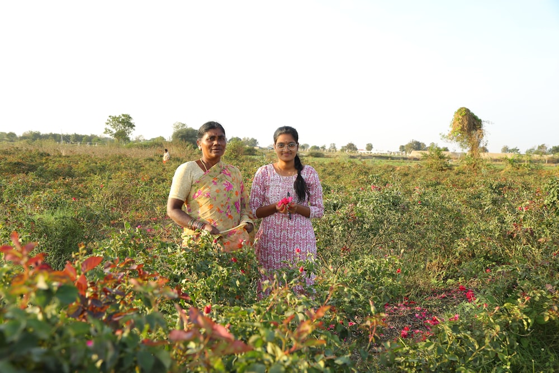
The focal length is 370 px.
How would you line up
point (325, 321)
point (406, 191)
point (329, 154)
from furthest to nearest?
point (329, 154), point (406, 191), point (325, 321)

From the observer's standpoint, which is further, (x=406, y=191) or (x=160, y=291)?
(x=406, y=191)

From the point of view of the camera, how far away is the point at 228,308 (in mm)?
1206

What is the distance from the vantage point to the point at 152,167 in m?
13.1

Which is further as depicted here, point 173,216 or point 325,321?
point 173,216

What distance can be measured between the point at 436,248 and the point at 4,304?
160 inches

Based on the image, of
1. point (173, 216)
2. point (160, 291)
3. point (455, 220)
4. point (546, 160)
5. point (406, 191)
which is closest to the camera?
point (160, 291)

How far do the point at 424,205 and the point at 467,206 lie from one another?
1.88 meters

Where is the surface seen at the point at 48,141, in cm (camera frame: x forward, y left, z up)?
(1998, 1261, 244)

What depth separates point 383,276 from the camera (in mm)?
1947

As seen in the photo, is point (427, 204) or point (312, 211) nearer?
point (312, 211)

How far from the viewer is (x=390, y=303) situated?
3.24 metres

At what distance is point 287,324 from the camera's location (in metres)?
1.07

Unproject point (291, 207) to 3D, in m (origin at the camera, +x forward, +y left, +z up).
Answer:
(2.29, -0.07, -0.13)

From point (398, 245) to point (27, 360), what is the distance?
354cm

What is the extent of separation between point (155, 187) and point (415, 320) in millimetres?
7149

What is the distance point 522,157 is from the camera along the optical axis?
60.5ft

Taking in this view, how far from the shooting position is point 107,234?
4961mm

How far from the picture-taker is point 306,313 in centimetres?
96

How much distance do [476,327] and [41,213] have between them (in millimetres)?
5097

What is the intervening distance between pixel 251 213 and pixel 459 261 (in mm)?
2913

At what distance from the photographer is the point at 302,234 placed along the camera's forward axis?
2.47 metres

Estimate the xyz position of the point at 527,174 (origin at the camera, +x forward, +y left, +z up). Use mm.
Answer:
(13859, -9382, 444)
